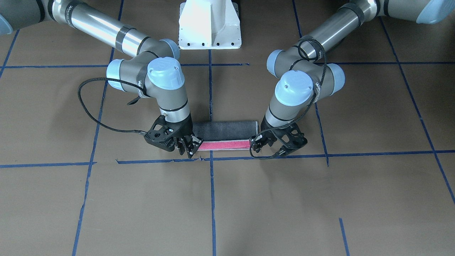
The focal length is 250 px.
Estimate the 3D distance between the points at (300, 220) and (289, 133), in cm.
30.1
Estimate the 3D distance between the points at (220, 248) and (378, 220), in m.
0.51
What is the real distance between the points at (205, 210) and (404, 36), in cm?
115.2
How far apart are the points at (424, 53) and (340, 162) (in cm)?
68.4
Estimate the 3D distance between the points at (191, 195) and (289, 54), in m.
0.52
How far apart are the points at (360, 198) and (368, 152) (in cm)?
17.7
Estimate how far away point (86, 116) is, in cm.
88.6
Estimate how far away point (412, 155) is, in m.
0.87
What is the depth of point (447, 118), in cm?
93.9
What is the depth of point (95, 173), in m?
0.80
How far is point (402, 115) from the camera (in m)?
0.93
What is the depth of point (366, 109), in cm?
94.2
